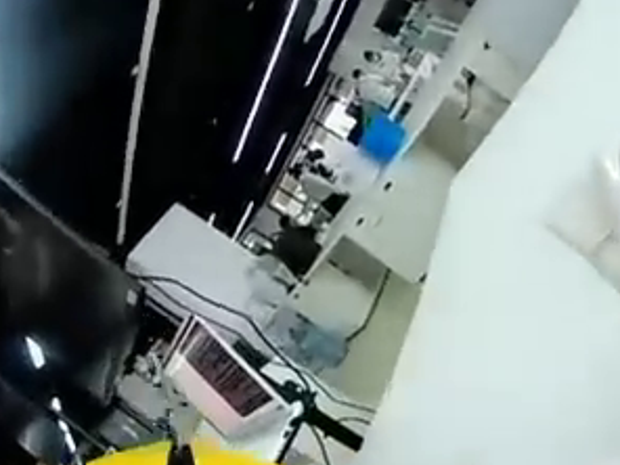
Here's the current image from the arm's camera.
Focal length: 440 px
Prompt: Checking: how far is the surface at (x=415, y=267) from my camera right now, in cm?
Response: about 318.7 cm

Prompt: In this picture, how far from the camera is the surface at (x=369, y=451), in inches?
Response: about 25.7 in

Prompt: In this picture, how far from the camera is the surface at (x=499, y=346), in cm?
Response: about 52.6 cm

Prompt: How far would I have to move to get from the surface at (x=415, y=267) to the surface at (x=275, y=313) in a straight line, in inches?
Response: about 66.2 in

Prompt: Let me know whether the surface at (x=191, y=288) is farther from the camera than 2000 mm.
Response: yes

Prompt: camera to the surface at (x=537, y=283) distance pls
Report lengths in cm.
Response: about 52.6 cm

